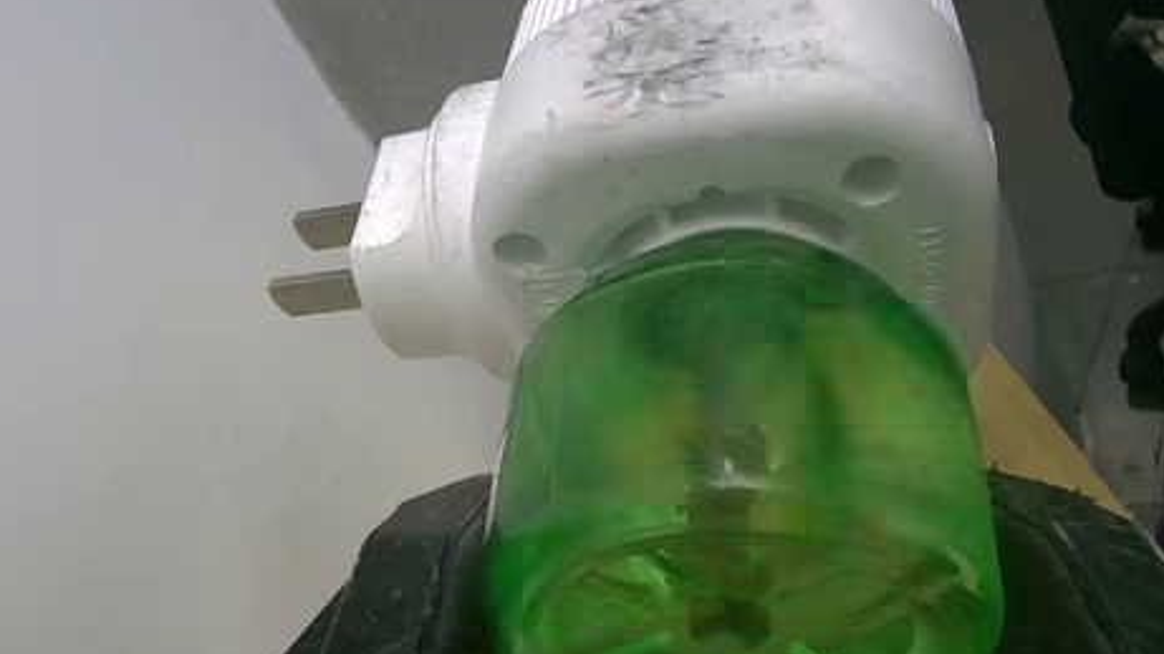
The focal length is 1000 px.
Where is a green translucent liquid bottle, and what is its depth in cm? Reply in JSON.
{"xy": [741, 549], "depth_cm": 7.0}
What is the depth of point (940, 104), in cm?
8.4
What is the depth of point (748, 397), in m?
0.073
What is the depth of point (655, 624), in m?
0.079
